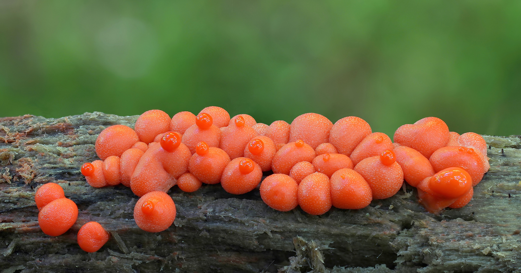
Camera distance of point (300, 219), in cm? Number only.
6.6
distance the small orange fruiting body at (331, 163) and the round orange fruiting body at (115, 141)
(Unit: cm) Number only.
4.5
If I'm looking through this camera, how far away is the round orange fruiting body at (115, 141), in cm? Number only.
7.7
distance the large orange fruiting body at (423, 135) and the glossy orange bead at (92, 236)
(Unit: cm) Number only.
6.4
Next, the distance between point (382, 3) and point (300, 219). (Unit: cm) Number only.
7.5
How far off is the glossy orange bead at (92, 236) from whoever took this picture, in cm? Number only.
6.7
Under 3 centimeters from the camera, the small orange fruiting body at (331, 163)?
No.
